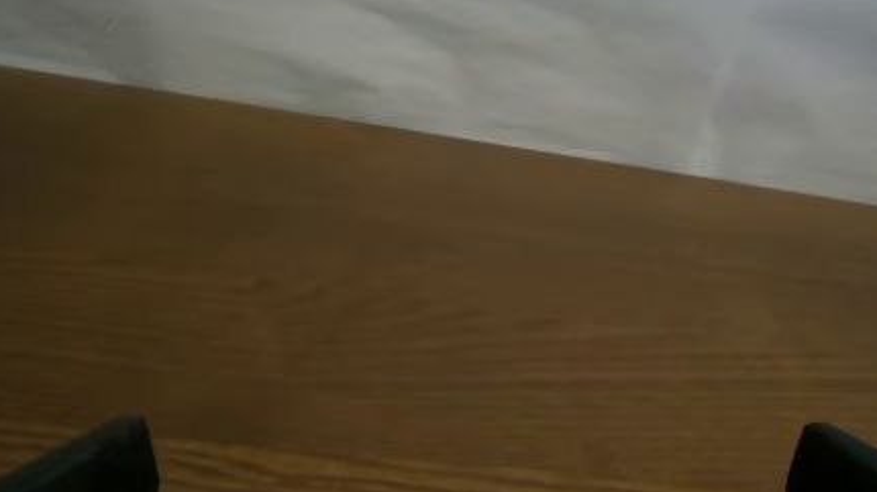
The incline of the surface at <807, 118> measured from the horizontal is 89 deg.
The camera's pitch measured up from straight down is 58 deg.
